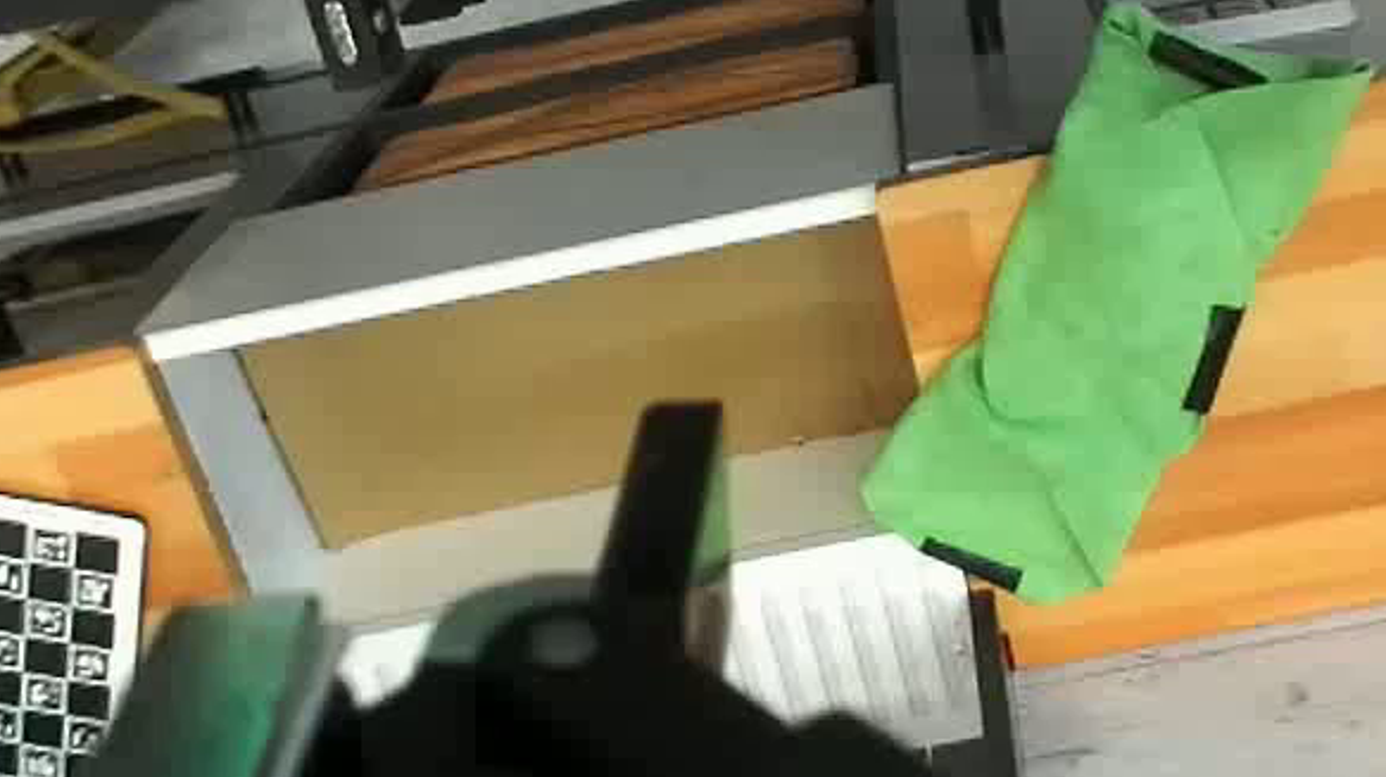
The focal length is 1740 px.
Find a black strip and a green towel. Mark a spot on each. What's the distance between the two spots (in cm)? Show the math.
Black strip: pixel (1225, 314), depth ≈ 73.5 cm
Green towel: pixel (1035, 445), depth ≈ 76.1 cm
Offset across the image ≈ 9.7 cm
Depth offset = 76.1 - 73.5 = 2.6 cm
Straight-line distance = sqrt(offset across the image^2 + depth offset^2) = sqrt(9.7^2 + 2.6^2) = 10.0 cm
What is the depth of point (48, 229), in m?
1.050
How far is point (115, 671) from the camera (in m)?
0.849
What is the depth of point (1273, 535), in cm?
78.2
